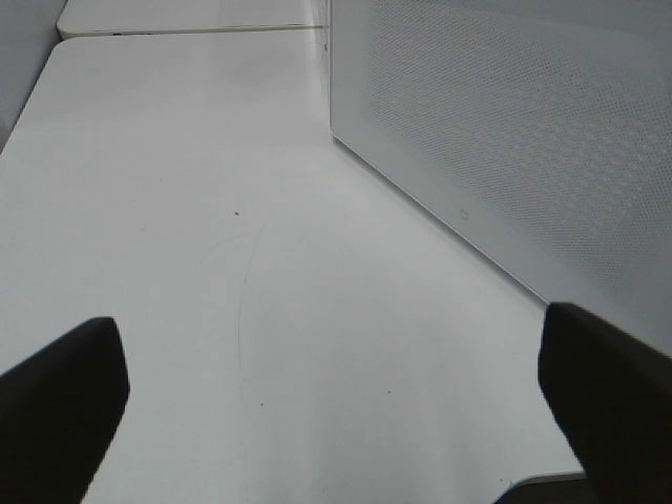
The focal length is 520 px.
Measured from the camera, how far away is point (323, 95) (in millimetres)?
596

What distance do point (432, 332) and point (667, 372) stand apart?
31.6cm

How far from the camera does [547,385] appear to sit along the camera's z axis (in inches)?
4.71

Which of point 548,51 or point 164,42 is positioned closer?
point 548,51

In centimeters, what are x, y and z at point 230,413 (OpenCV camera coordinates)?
(-7.2, 12.7, 36.0)

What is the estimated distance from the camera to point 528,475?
0.332m

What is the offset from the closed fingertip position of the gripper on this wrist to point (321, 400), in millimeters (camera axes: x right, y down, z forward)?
(-8, 89, 244)

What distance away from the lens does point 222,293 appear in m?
0.424

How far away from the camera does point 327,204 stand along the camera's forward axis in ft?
1.593

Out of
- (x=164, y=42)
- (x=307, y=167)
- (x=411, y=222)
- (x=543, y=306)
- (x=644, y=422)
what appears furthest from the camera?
(x=164, y=42)

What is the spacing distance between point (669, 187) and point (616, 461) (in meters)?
0.236

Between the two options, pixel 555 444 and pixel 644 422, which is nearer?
pixel 644 422

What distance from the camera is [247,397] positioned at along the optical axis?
367mm

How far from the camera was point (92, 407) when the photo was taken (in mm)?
106

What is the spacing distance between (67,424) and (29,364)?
0.044 ft

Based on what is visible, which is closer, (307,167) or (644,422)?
(644,422)

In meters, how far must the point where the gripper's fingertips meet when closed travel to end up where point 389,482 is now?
0.248

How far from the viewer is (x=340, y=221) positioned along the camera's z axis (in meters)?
0.472

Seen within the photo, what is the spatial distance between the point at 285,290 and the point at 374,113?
175 mm

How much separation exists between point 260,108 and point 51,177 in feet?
0.732

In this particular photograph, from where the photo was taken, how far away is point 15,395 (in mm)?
85

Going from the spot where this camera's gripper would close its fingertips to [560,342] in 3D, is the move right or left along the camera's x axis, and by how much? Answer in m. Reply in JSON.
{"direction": "right", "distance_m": 0.049}

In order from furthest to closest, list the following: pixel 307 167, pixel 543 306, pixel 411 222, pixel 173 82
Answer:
pixel 173 82, pixel 307 167, pixel 411 222, pixel 543 306

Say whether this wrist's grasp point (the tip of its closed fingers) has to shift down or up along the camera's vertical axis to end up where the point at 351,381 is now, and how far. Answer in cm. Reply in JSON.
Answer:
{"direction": "down", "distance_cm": 7.8}

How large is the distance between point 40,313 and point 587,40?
1.396ft

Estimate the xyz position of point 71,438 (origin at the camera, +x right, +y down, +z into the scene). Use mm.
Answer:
(-49, 39, 99)

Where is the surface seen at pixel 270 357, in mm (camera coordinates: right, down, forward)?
(-47, 96, 386)
